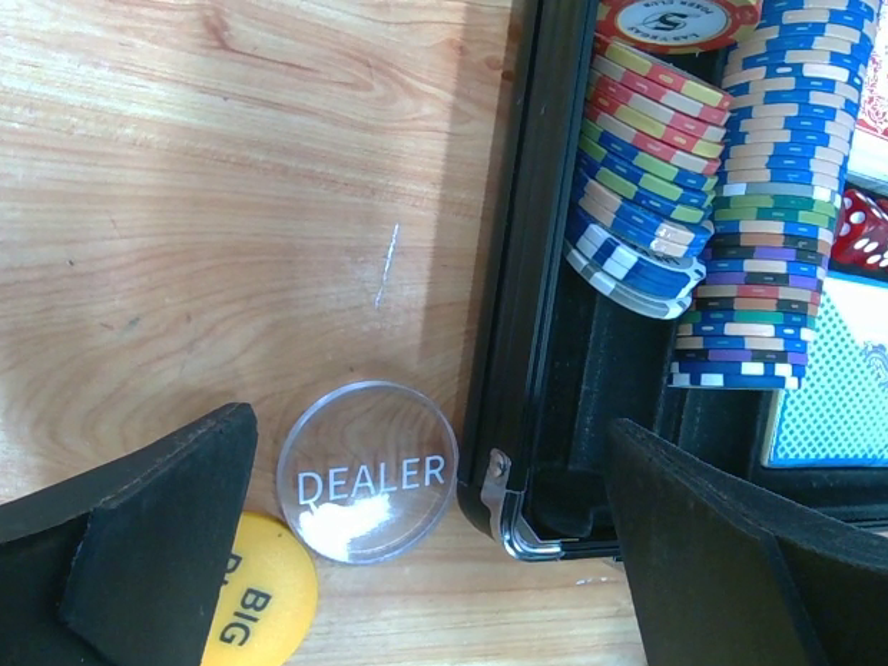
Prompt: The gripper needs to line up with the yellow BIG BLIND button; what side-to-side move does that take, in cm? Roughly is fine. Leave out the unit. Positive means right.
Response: -4

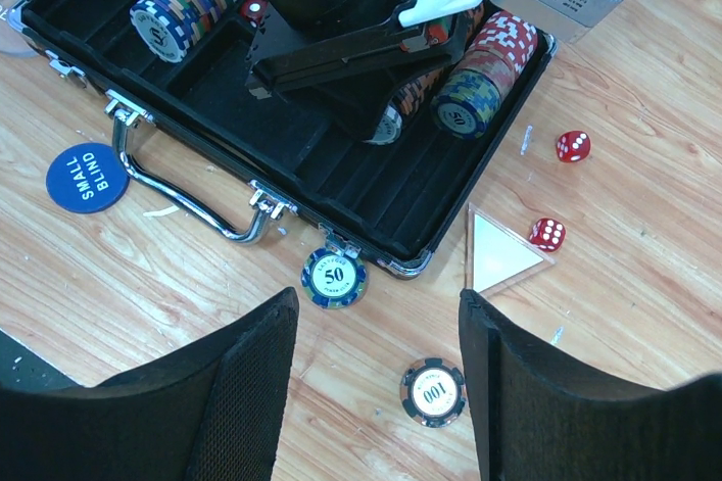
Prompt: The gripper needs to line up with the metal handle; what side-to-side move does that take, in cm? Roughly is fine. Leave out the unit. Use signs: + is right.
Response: -16

